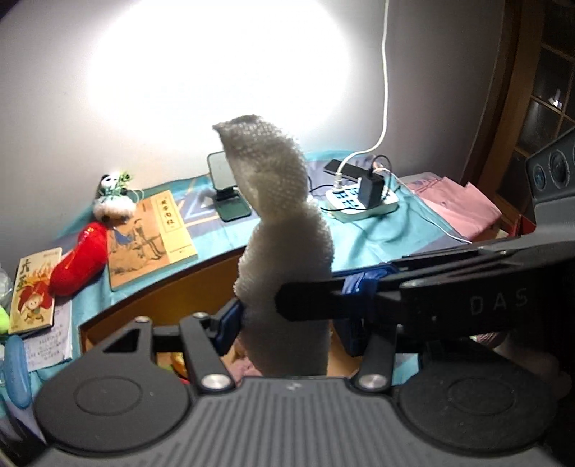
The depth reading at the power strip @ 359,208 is 22.1 in.
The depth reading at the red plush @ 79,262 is 14.9 in.
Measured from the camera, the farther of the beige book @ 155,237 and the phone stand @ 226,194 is the phone stand.
